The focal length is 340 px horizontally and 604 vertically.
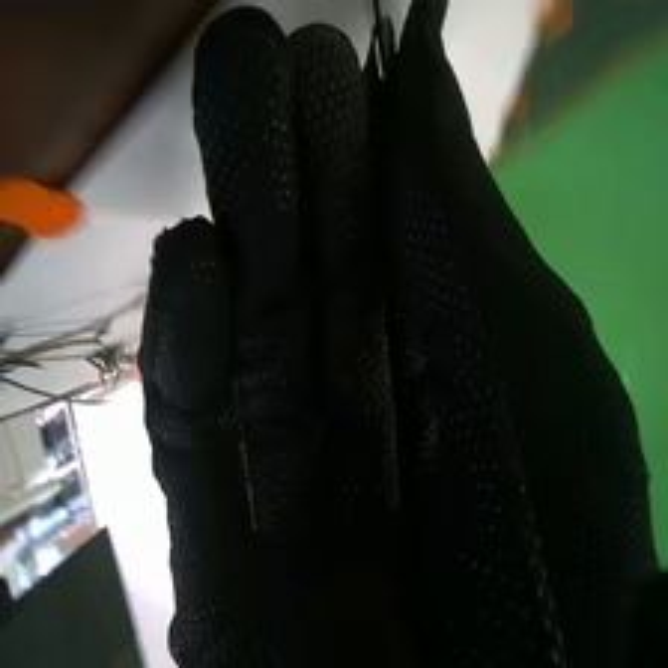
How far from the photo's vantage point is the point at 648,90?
1.415 feet

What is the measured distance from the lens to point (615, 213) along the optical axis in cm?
45.3

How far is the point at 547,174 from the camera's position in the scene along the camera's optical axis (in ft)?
1.560

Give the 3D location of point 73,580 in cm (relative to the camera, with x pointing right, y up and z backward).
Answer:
(-51.8, -27.4, -65.5)

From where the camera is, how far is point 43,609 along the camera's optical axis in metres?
0.606

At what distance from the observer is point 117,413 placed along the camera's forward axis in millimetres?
2690

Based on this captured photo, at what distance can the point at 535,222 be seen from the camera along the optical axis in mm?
483

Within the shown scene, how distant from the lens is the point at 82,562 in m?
0.673

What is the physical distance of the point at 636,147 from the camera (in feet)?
1.447

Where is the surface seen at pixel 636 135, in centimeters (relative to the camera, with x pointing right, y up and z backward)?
(39.4, 14.5, -44.0)

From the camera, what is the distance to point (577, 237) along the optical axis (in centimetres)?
47.2

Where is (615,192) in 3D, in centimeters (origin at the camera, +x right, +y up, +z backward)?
(37.7, 10.6, -45.2)
